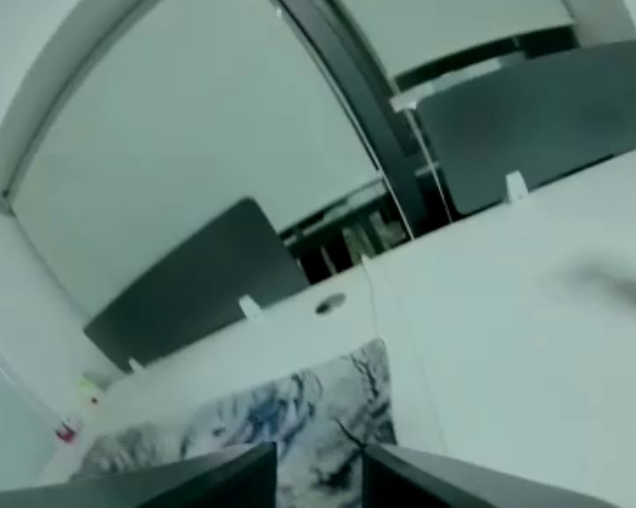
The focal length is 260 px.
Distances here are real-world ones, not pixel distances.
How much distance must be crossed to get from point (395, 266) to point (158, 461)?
0.526 meters

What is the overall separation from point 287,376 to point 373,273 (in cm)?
25.8

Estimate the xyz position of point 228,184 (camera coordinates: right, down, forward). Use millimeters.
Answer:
(-242, -195, 711)

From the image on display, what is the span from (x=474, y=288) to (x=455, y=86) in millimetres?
359

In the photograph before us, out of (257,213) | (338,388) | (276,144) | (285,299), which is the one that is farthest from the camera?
(276,144)

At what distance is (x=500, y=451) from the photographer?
0.415 ft

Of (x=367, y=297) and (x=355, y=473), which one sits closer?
(x=355, y=473)

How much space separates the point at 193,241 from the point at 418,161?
1.999ft

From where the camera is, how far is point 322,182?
2.276 feet

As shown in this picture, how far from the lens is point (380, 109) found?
0.670 meters

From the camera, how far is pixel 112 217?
29.75 inches

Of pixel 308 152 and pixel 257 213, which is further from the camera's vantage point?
pixel 308 152

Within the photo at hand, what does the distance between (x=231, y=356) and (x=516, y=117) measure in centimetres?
71.9

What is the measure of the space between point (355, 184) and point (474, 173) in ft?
0.980

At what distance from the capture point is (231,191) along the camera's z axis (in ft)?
2.350

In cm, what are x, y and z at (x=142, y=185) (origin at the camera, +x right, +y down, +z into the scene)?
(-51.8, -22.3, 72.2)

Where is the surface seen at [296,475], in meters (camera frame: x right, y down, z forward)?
(-0.021, 0.198, 0.184)

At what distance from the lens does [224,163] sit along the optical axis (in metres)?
0.695

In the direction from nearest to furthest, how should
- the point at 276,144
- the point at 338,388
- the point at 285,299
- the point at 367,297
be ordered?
the point at 338,388 → the point at 367,297 → the point at 285,299 → the point at 276,144

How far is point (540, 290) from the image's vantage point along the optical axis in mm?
240

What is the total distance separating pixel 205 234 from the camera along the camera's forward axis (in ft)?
1.836

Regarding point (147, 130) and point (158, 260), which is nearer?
point (158, 260)

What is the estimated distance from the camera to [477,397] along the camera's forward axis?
0.576 ft
